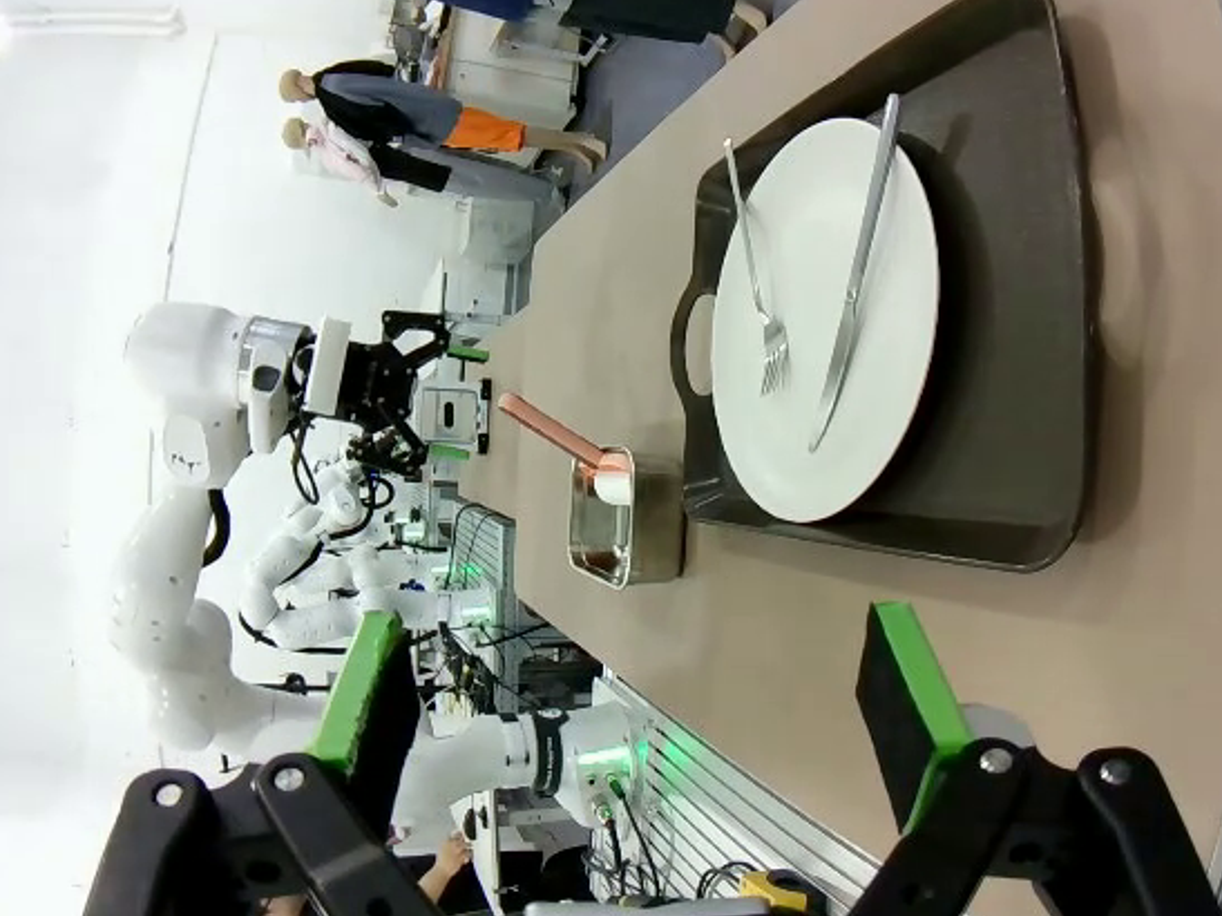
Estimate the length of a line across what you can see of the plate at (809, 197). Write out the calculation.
True size ≈ 25.5 cm
Opposite edges: (791, 518), (857, 121)
Size in the image = √((857 - 791)² + (518 - 121)²) = 402 px
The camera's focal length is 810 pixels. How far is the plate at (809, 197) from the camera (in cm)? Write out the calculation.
Distance from the camera = focal length · true size / size in the image = 810 · 25.5 / 402 = 51.4 cm
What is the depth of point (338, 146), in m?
4.08
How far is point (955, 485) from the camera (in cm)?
40.4
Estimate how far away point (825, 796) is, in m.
0.48
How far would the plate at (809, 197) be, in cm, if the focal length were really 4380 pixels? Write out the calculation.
Distance from the camera = focal length · true size / size in the image = 4380 · 25.5 / 402 = 277.8 cm
